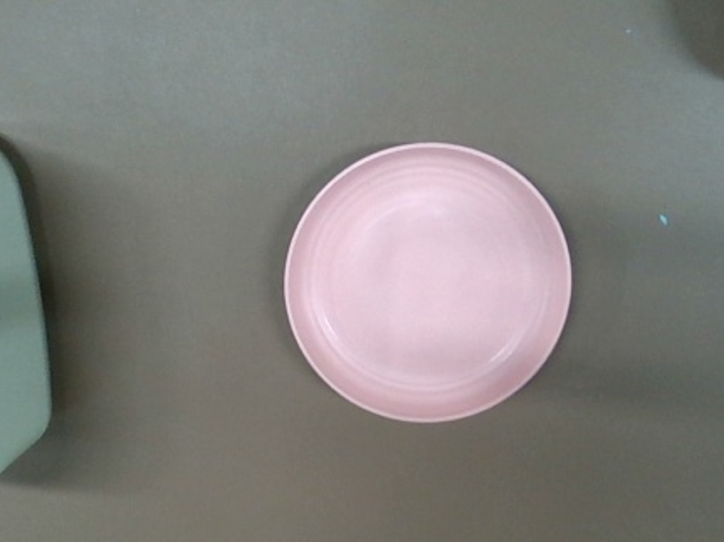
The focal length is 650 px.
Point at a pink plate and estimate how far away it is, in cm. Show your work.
Location: (427, 274)
Edge pixels: (286, 283), (570, 283)
Apparent size = 570 - 286 = 284 px
Actual size ≈ 20.0 cm
Distance from the camera = focal length * actual size / apparent size = 650 * 20.0 / 284 = 45.8 cm
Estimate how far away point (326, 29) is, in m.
0.42
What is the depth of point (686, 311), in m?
0.47
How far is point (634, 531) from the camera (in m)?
0.53
